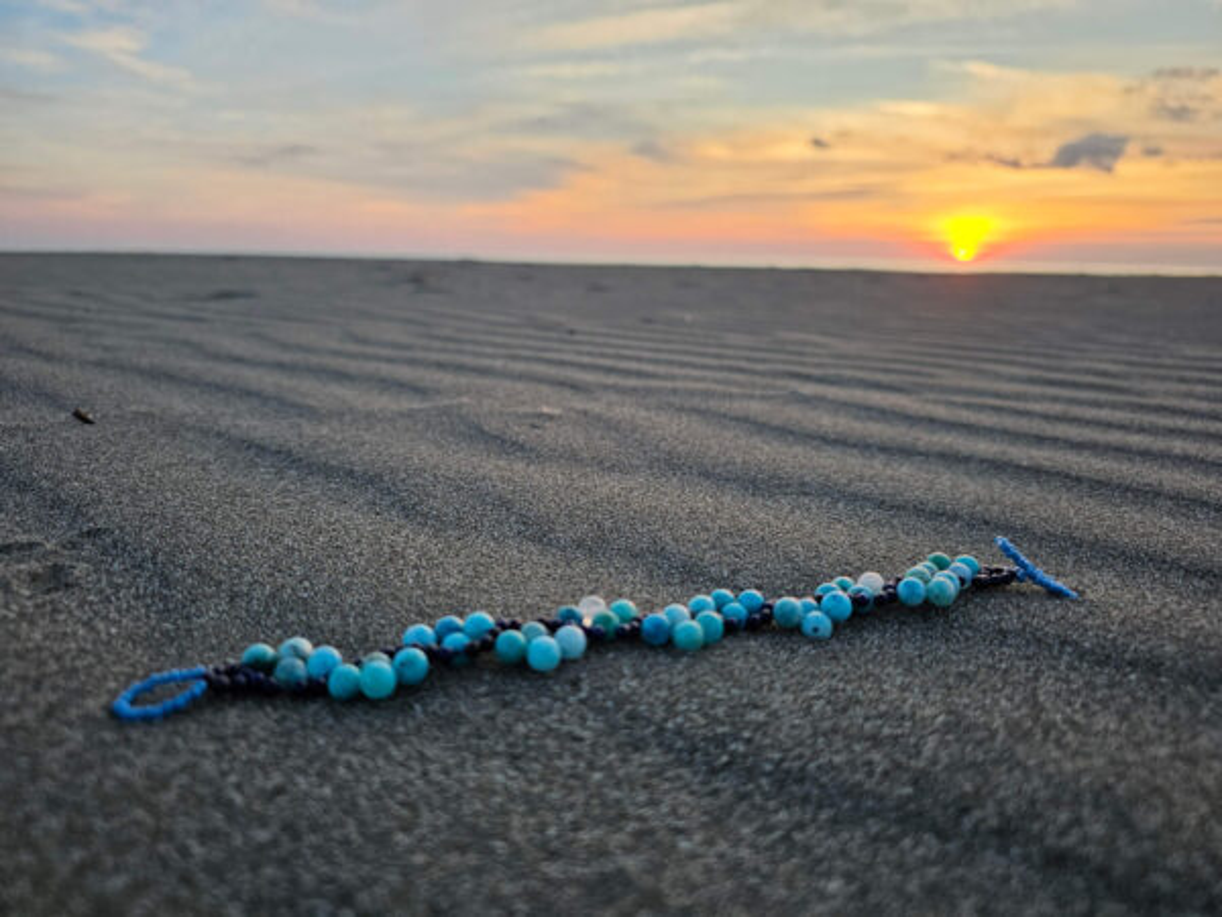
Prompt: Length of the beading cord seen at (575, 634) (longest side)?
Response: 17.7 cm

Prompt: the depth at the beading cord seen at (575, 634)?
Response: 22.9 cm

